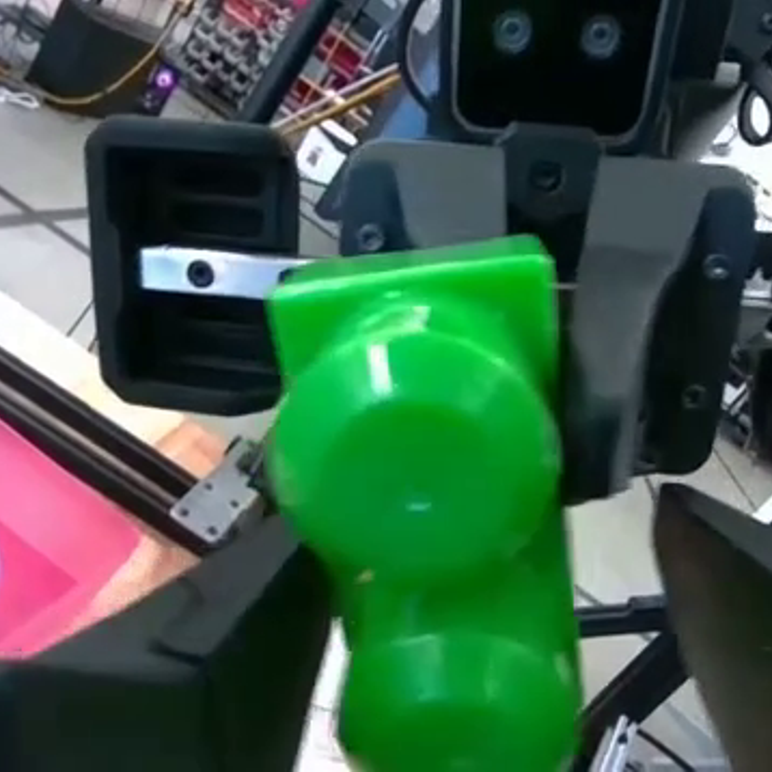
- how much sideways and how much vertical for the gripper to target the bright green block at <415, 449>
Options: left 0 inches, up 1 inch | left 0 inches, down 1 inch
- left 0 inches, up 1 inch
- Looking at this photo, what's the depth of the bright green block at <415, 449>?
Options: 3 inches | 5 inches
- 3 inches
